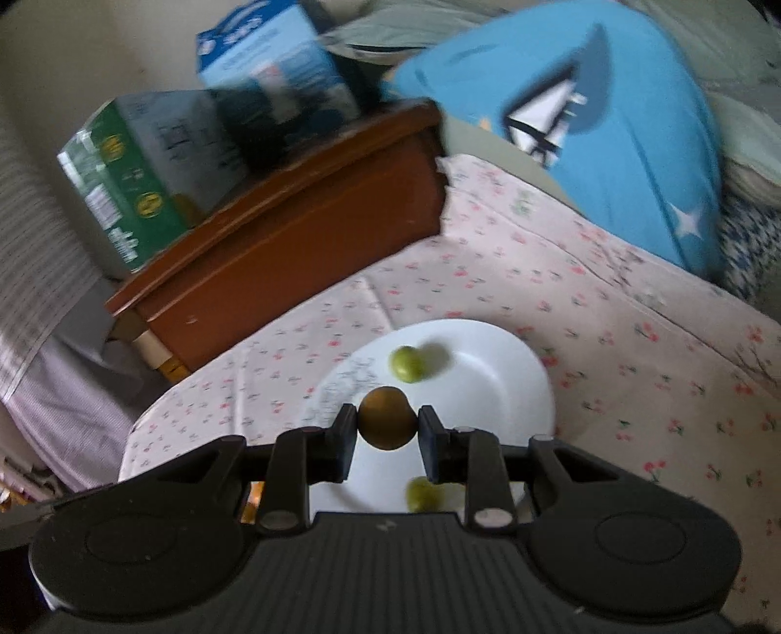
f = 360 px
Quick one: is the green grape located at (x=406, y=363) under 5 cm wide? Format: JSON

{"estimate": true}

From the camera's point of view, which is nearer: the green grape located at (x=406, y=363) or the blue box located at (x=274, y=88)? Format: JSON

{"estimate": "green grape"}

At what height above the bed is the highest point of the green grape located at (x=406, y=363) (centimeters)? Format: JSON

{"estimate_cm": 2.7}

